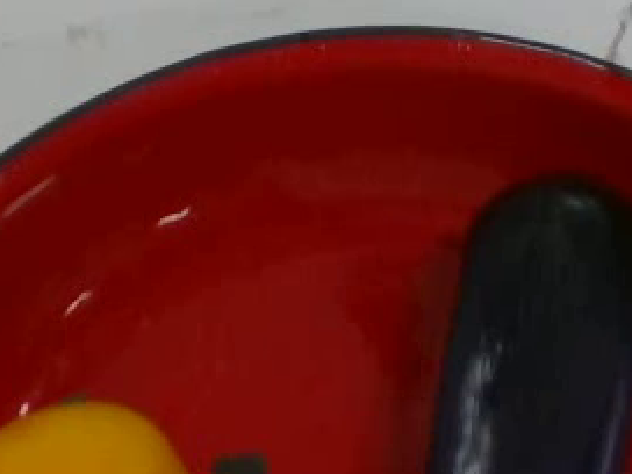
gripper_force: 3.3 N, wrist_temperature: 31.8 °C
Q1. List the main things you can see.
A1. Red dish with a dark rim, dark eggplant-like object, yellow-orange rounded object, whitish surface

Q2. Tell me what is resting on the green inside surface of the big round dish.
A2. The inside of the dish is red, not green, and a dark, elongated eggplant-like object and a yellow-orange rounded object are in it.

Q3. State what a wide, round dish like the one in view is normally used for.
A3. Holding or serving food

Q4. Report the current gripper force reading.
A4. The gripper force reading is 3.3 N.

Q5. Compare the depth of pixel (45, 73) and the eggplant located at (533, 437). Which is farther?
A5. pixel (45, 73)

